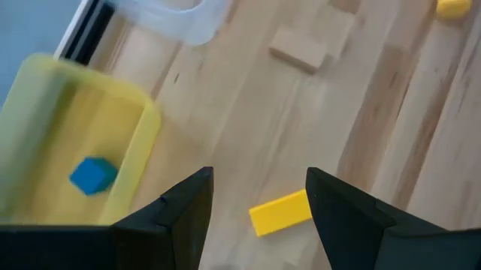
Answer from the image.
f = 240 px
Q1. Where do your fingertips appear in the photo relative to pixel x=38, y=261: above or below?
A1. Above.

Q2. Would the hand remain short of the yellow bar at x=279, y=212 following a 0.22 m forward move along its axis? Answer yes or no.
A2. No.

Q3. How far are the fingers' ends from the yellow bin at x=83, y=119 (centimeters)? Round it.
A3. 26 cm.

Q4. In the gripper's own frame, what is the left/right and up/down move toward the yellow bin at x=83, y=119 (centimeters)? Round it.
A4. Left: 20 cm and down: 2 cm.

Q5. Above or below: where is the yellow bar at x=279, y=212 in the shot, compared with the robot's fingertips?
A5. Below.

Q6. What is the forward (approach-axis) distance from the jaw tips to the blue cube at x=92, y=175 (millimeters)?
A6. 122 mm.

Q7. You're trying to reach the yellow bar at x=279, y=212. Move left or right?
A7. Right.

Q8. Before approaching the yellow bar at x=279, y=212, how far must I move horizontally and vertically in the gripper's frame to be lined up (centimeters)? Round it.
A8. Right: 3 cm and down: 11 cm.

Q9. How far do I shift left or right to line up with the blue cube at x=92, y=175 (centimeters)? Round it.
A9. Left: 16 cm.

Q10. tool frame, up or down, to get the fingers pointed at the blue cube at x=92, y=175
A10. Down.

